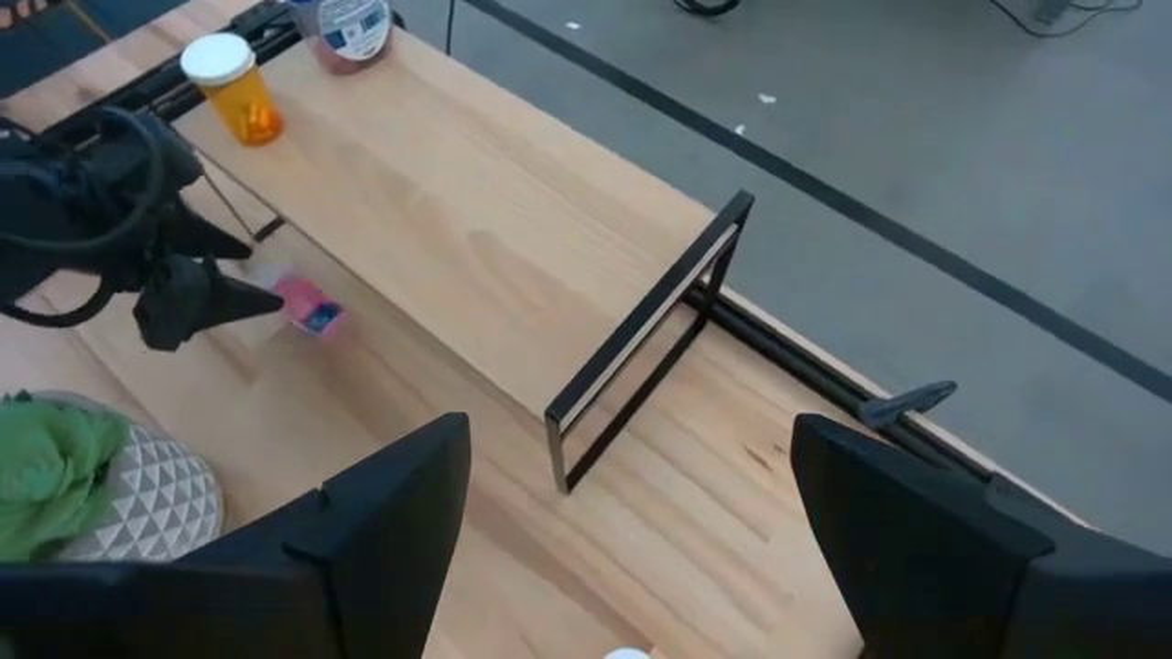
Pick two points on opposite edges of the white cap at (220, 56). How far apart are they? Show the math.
Physical size ≈ 4.6 cm
Endpoints: (188, 78), (244, 41)
Size in the image = √((244 - 188)² + (78 - 41)²) = 67 px
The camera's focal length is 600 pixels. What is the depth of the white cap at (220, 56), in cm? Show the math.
Distance = focal length × physical size / size in the image = 600 × 4.6 / 67 = 41.2 cm
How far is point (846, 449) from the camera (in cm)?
8.9
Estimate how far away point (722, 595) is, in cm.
44.5
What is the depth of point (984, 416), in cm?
139.6
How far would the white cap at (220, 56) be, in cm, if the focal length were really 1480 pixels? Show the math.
Distance = focal length × physical size / size in the image = 1480 × 4.6 / 67 = 101.6 cm
